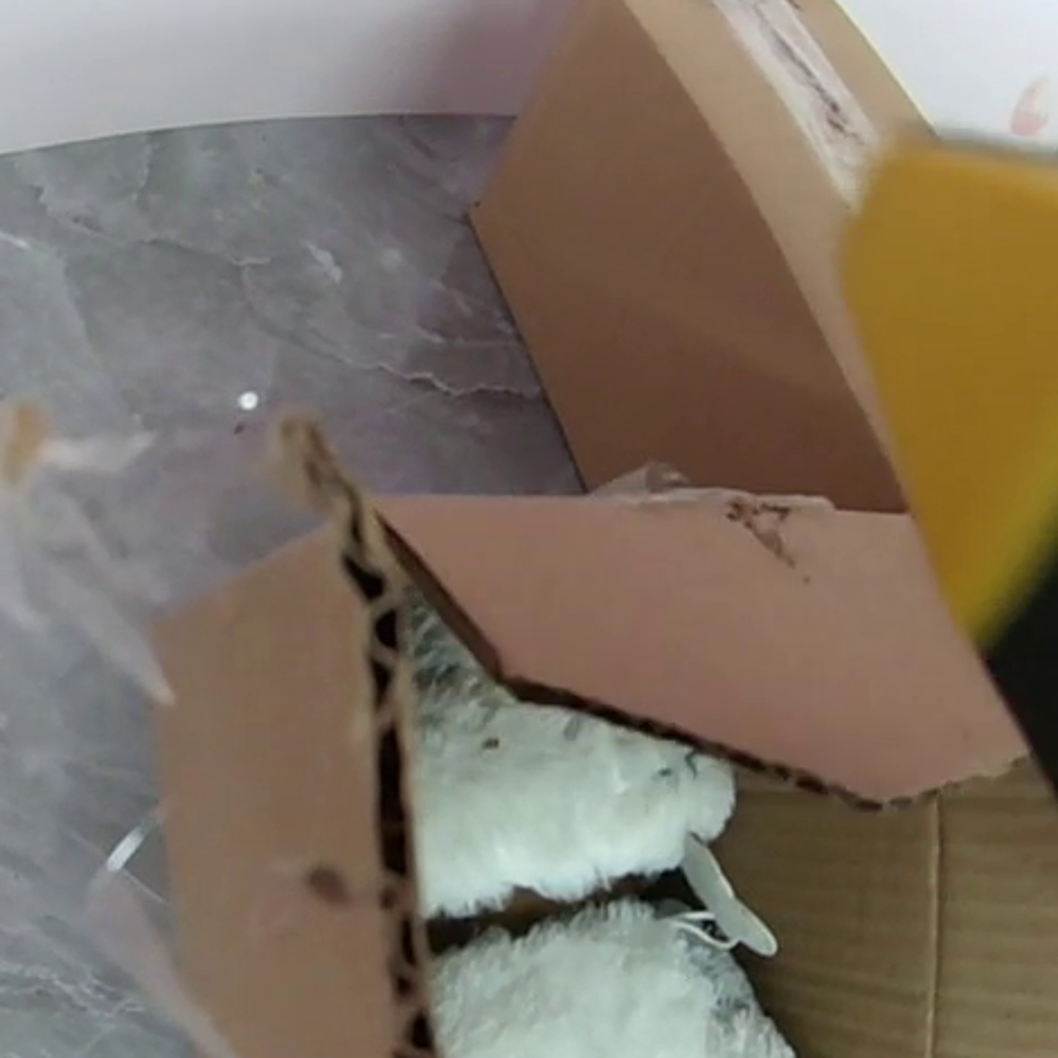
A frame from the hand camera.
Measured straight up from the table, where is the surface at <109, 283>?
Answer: 0.0 inches
